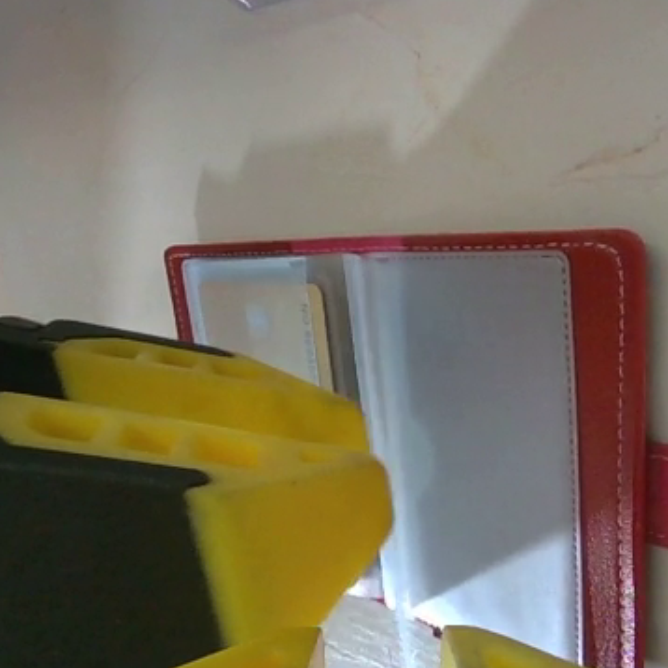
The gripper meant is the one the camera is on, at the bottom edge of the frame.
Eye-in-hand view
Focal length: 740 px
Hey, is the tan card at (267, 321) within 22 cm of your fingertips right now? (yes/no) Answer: Yes.
